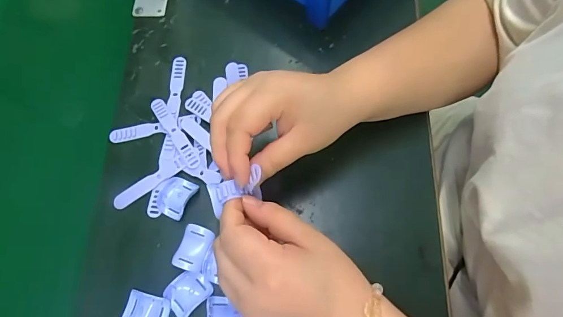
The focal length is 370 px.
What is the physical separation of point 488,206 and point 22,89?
873 mm

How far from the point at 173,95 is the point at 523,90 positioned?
1.048ft

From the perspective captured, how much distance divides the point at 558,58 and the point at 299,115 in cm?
17.2

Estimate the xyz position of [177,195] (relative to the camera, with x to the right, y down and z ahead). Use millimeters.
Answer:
(-100, 35, 356)

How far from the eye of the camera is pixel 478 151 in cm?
29.0

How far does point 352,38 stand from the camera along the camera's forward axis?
16.92 inches

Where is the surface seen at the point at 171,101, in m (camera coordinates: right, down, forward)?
(-0.118, -0.061, 0.397)

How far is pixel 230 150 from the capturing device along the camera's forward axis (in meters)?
0.26

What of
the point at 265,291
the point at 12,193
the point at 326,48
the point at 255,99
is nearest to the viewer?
the point at 265,291

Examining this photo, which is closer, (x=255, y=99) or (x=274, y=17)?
(x=255, y=99)

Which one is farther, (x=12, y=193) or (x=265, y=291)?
(x=12, y=193)

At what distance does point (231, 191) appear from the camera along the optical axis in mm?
265

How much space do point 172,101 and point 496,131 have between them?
12.01 inches

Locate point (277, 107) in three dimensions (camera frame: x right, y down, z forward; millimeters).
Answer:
(-3, -36, 261)

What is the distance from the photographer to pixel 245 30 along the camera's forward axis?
1.437 feet

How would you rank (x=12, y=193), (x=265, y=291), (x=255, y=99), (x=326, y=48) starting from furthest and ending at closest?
(x=12, y=193) → (x=326, y=48) → (x=255, y=99) → (x=265, y=291)

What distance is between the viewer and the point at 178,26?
16.88 inches

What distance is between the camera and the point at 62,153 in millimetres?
825

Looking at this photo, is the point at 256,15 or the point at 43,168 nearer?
the point at 256,15

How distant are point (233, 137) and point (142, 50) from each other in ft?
0.80

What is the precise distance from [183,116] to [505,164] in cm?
29.3

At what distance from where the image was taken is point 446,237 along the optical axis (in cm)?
38.6

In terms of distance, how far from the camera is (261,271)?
22.3 centimetres
